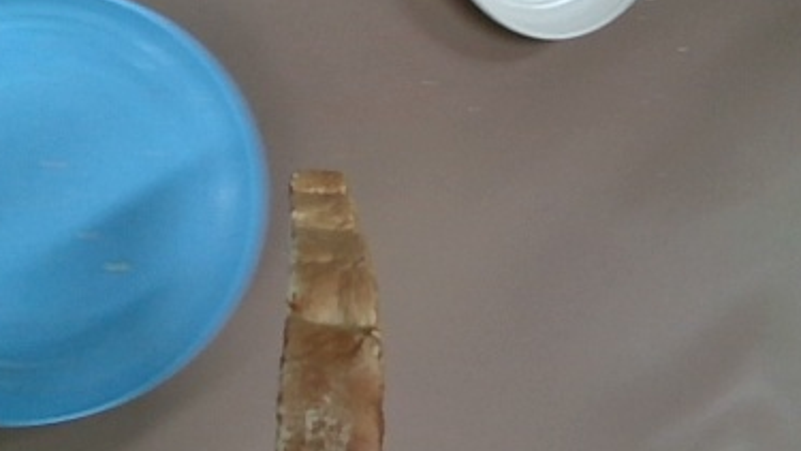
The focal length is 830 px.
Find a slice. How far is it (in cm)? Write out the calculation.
Pixel: (330, 370)
Opposite edges: (280, 372), (383, 377)
Apparent span = sqrt((383 - 280)^2 + (377 - 372)^2) = 103 px
True span ≈ 1.7 cm
Distance = focal length * true span / apparent span = 830 * 1.7 / 103 = 13.7 cm
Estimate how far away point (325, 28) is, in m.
0.445
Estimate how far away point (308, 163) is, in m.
0.460
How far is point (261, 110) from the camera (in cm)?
43.7
